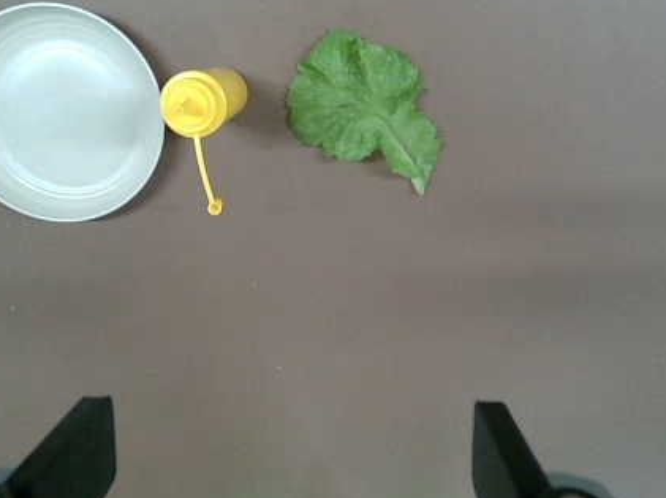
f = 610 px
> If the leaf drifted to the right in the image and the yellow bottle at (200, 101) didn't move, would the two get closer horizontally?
no
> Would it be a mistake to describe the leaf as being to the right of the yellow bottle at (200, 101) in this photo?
no
